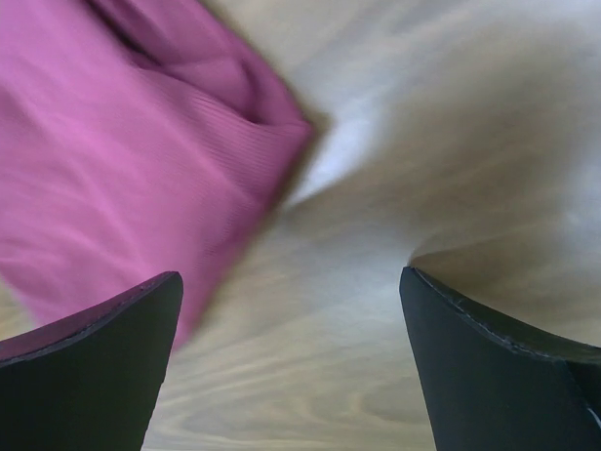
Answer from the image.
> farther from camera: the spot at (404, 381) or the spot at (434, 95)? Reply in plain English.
It's the spot at (404, 381).
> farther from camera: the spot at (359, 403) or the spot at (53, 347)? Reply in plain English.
It's the spot at (359, 403).
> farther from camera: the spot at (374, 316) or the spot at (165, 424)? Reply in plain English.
It's the spot at (165, 424).
